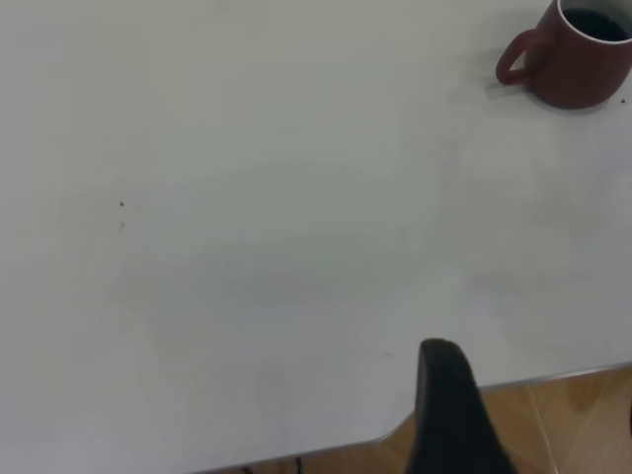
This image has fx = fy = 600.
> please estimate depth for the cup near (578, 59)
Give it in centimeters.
50.6 cm
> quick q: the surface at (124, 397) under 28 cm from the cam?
no
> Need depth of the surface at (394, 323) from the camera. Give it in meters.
0.482 m
